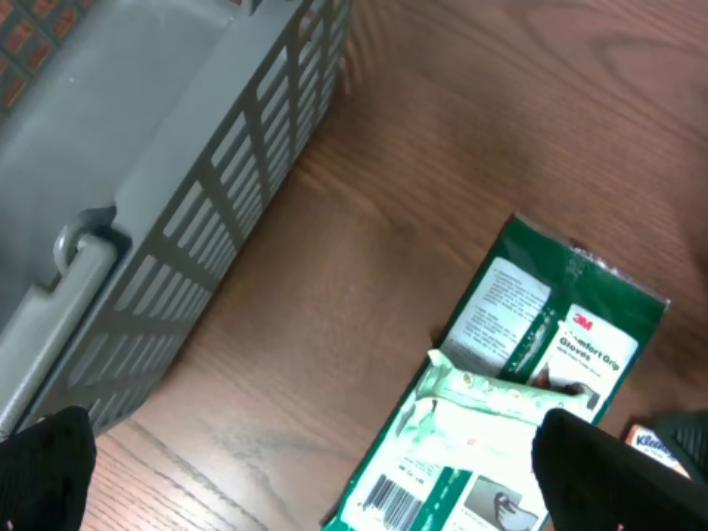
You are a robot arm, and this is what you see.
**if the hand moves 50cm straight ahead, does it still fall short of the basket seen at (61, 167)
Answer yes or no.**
No.

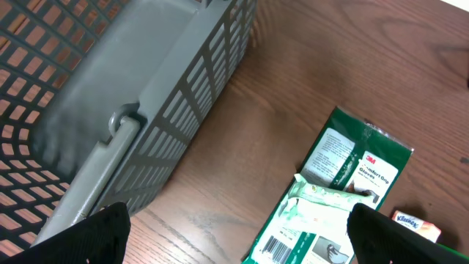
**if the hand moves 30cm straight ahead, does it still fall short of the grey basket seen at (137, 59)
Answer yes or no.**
Yes.

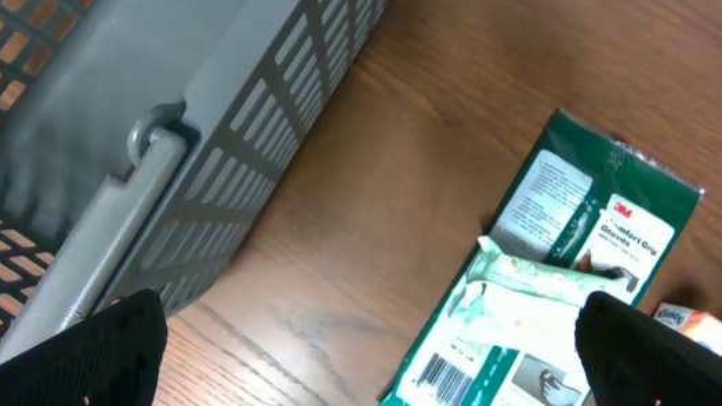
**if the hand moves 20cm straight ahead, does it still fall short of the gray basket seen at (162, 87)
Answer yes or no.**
Yes.

